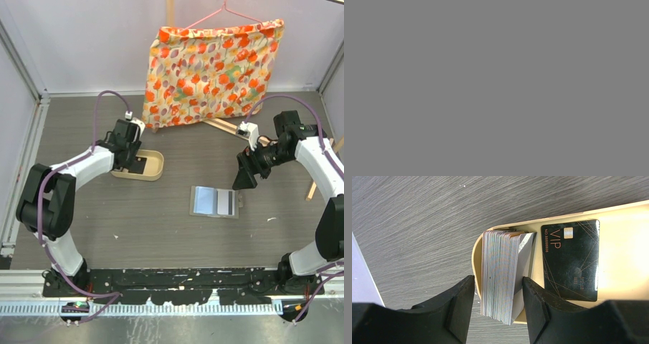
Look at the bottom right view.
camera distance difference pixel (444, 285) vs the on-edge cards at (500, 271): 0.110 m.
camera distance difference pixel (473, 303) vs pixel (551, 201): 0.074 m.
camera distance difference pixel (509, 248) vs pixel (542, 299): 0.043 m.
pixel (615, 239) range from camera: 0.143 m.
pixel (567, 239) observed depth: 0.158 m.
